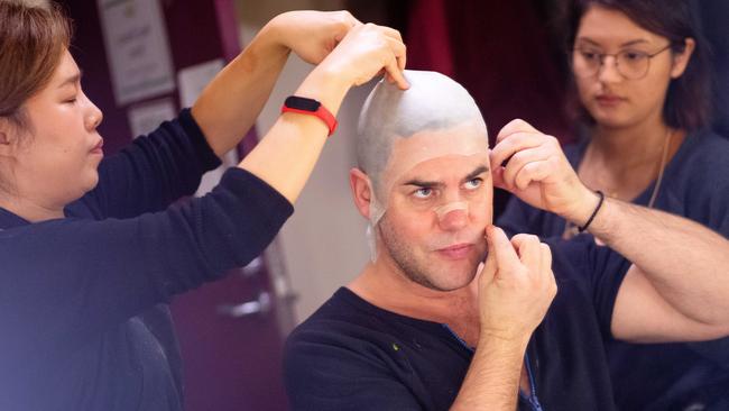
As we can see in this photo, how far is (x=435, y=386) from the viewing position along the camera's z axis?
1092 mm

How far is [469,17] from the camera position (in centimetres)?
193

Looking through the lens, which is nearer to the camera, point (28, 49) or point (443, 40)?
point (28, 49)

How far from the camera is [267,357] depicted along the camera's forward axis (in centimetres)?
215

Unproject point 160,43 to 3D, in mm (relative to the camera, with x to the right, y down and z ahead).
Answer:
(-590, -470, 2098)

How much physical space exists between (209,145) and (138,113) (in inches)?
45.6

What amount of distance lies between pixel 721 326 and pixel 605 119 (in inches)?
21.8

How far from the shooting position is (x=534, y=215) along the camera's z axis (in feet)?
5.32

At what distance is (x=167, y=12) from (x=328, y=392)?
4.48 ft

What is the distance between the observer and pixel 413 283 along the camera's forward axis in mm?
1204

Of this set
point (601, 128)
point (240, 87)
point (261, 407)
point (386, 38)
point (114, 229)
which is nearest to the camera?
point (114, 229)

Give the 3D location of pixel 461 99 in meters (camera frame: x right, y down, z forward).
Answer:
(0.15, -0.17, 1.15)

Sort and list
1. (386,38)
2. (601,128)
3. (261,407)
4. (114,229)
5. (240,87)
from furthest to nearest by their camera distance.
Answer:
(261,407) → (601,128) → (240,87) → (386,38) → (114,229)

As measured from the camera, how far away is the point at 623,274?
1.27 m

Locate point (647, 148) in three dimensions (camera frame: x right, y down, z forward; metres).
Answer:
(0.63, -0.13, 1.60)

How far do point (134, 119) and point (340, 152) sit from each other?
0.70 metres

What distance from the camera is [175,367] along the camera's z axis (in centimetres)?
118

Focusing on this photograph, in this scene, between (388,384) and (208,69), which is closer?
(388,384)

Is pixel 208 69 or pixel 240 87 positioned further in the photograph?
pixel 208 69

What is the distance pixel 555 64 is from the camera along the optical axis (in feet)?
6.40

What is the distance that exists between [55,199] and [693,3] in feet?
4.46

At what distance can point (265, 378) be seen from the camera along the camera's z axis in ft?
7.11

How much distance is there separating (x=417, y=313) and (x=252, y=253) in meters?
0.39
